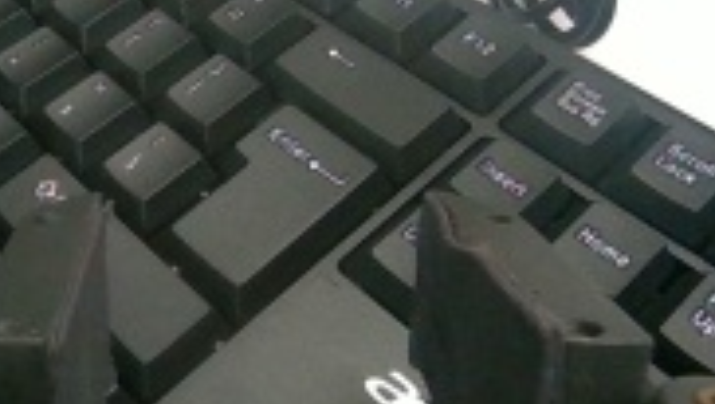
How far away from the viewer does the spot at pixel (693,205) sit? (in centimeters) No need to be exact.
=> 15
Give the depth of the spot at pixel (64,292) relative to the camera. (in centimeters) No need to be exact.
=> 8
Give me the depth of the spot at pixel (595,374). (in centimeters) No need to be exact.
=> 7
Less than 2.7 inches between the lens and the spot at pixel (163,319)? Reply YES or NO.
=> NO
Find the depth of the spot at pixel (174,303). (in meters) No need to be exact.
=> 0.13
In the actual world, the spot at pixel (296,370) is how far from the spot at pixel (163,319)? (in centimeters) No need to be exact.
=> 2
